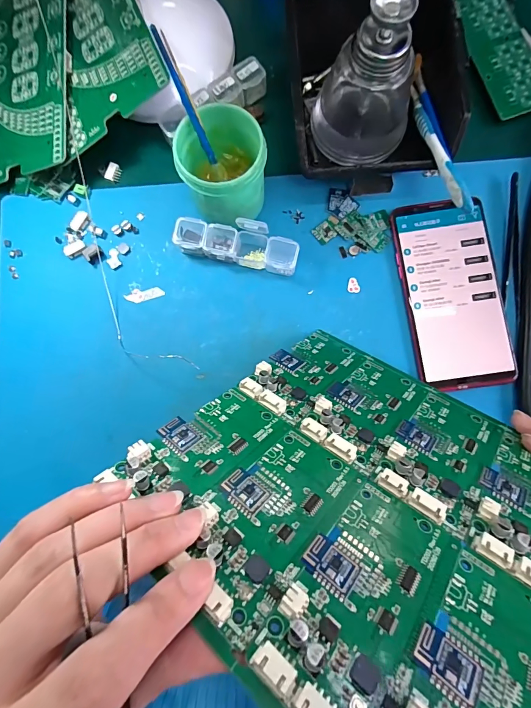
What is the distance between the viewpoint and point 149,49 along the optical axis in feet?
0.903

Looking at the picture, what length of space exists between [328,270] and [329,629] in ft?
0.794

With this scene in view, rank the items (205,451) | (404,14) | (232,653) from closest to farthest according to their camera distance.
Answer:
(232,653) < (205,451) < (404,14)

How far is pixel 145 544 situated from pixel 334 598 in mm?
74

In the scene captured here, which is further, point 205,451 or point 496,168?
point 496,168

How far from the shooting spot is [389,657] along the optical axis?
12.4 cm

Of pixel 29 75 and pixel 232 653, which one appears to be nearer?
pixel 232 653

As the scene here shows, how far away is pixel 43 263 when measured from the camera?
307 millimetres

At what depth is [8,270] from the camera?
30.5 centimetres

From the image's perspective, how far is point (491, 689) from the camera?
0.395 ft

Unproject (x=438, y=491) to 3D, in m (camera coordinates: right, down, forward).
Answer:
(0.087, 0.069, 0.181)

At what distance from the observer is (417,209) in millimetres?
295

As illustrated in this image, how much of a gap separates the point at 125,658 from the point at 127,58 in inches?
14.61

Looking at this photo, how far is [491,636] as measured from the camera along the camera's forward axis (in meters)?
0.133

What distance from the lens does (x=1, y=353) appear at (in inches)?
11.59

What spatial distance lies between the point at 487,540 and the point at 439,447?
0.056 m

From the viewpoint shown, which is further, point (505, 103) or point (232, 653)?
point (505, 103)

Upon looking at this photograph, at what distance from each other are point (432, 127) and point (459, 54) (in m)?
0.046

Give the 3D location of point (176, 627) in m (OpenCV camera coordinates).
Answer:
(-0.029, 0.089, 0.116)

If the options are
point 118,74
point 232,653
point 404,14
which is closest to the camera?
point 232,653

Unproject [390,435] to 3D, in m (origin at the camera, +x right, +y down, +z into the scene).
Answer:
(0.073, 0.047, 0.207)

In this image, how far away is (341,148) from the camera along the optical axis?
1.003 feet

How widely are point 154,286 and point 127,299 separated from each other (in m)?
0.025
